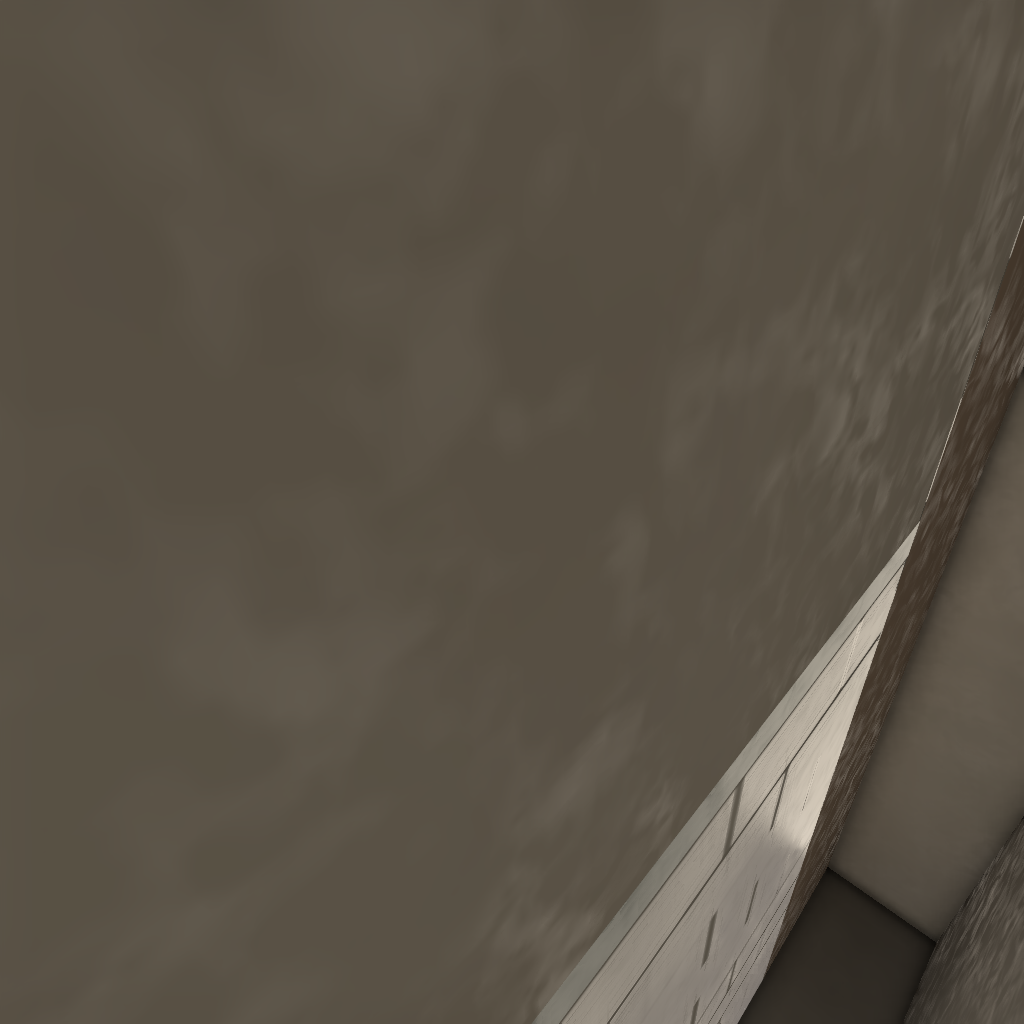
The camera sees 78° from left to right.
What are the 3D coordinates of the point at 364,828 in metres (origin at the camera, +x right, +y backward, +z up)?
(-0.035, -0.148, -0.074)

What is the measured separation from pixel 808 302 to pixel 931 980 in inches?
49.84

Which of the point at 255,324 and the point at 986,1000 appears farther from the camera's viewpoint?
the point at 986,1000

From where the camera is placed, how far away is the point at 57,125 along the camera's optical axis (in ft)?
0.219

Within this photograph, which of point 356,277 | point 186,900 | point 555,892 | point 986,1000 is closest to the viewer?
point 356,277

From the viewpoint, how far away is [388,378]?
108 mm

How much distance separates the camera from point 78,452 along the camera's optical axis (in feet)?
0.259

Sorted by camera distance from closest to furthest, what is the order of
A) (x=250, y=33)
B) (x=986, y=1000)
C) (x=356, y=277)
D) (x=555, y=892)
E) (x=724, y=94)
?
(x=250, y=33), (x=356, y=277), (x=724, y=94), (x=555, y=892), (x=986, y=1000)

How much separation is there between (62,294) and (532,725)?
0.157 metres

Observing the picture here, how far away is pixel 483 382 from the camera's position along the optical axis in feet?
0.405

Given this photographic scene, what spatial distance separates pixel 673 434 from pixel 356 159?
12.1cm

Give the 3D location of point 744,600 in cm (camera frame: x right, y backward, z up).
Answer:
(10.6, -28.7, -4.0)

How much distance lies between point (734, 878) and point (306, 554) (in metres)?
0.574

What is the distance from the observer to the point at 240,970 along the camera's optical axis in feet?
0.443

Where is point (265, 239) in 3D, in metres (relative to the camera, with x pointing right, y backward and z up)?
(-0.033, -0.085, 0.037)

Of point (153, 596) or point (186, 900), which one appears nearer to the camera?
point (153, 596)

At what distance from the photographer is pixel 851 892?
1.252 metres

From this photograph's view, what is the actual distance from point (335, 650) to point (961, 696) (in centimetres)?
106.1

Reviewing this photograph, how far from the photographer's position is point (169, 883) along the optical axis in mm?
113

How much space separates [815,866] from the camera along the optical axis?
1.079 m

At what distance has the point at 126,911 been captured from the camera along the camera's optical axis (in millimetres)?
109

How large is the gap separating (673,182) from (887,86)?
120mm

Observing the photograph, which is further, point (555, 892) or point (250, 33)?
point (555, 892)
